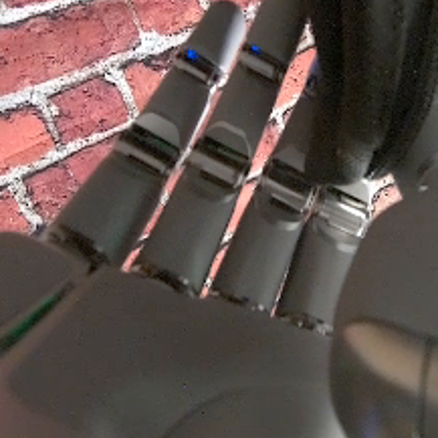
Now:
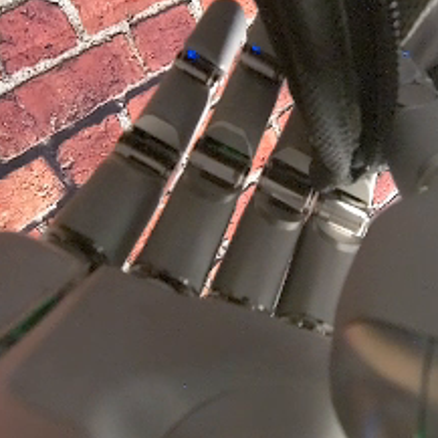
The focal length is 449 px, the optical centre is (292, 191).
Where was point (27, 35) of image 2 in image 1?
[84, 110]
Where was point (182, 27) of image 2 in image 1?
hidden
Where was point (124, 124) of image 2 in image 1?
hidden
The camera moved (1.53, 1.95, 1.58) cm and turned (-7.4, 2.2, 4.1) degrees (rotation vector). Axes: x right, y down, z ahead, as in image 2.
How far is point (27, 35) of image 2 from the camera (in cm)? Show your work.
Match in image 1: (84, 110)
Lens distortion: small, but non-square pixels can throw off triangulation
Depth ≈ 47.7 cm
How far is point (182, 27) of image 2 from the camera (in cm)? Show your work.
Match in image 1: hidden, so can't triangulate
Depth ≈ 58.0 cm
